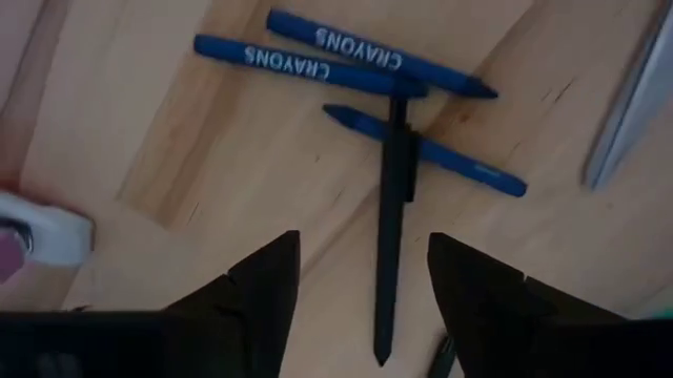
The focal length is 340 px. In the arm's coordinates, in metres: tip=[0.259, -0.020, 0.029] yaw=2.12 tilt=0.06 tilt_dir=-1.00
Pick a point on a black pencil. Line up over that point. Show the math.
Black pencil: at (391, 222)
Spot straight below the gripper: (367, 199)
Offset right in the image ≈ 0.011 m
Offset up in the image ≈ -0.008 m
Image right, in the arm's axes = (cos(yaw), sin(yaw)) = (cos(2.12), sin(2.12)) = (-0.522, 0.853)
Image up, in the arm's axes = (-sin(yaw), cos(yaw)) = (-0.853, -0.522)
Move = offset right × image right + offset up × image up = 0.011 × (-0.522, 0.853) + (-0.008) × (-0.853, -0.522) = (0.001, 0.014) m
Goal = tip + move = (0.259, -0.020) + (0.001, 0.014) = (0.260, -0.006) m
Distance to move = √(0.001² + 0.014²) = 0.014 m
Lined up before the move (within 0.02 m)? 0.014 < 0.02, so yes
